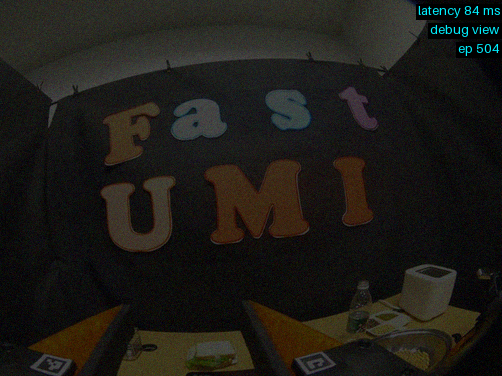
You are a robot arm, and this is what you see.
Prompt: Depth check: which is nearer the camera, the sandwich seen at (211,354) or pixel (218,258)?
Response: the sandwich seen at (211,354)

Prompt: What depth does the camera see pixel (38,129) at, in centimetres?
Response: approximately 81.8 centimetres

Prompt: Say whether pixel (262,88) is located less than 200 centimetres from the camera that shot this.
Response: yes

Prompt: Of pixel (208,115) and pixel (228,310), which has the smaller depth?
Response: pixel (228,310)

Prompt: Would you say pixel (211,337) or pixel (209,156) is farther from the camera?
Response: pixel (209,156)

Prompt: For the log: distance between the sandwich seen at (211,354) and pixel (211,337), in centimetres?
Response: approximately 18.3 centimetres

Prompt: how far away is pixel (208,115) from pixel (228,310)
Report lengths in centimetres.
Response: approximately 91.3 centimetres

